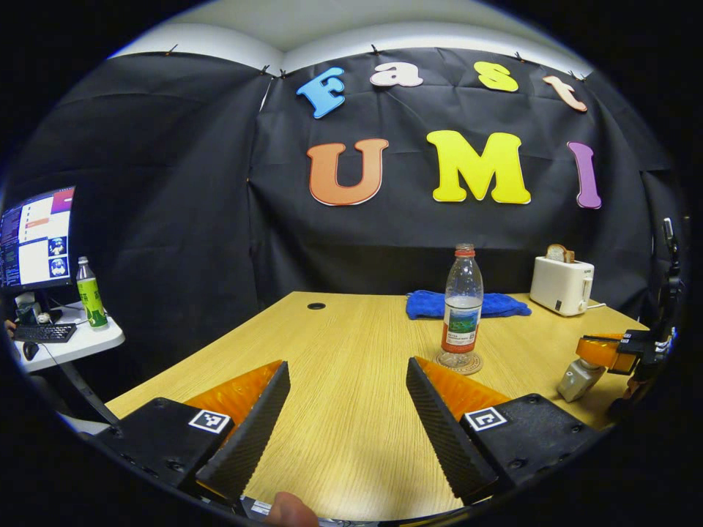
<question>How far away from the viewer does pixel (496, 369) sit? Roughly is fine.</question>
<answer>28 cm</answer>
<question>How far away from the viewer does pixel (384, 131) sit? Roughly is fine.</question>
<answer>70 cm</answer>
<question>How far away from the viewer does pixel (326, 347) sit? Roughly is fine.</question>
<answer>39 cm</answer>
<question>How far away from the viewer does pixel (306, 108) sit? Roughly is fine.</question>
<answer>79 cm</answer>
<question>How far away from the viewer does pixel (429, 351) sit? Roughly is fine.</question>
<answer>37 cm</answer>
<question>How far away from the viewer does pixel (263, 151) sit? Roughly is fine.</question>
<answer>80 cm</answer>
